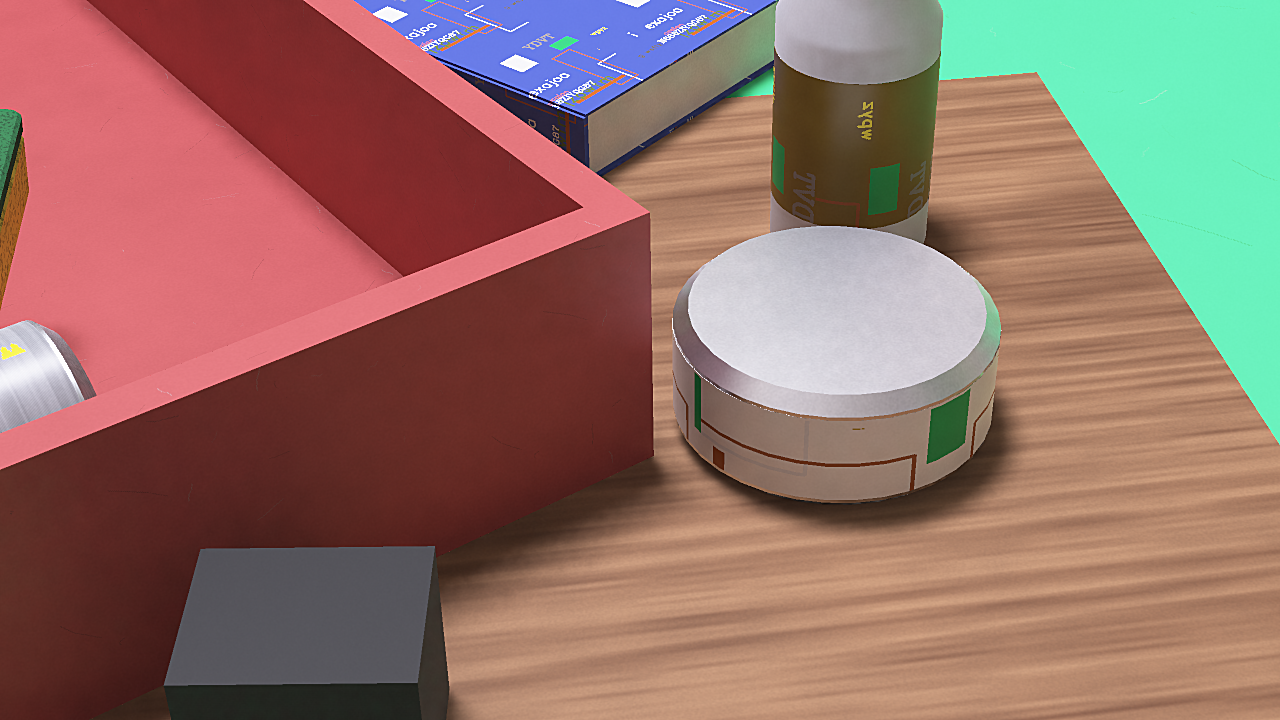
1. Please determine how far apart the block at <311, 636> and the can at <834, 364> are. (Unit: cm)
Around 15.5 cm.
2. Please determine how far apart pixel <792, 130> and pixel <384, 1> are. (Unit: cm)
Around 18.2 cm.
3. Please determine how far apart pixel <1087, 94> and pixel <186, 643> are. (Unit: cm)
Around 39.5 cm.
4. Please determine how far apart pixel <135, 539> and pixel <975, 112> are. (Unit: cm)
Around 34.6 cm.
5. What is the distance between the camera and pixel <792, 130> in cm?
Around 57.2 cm.
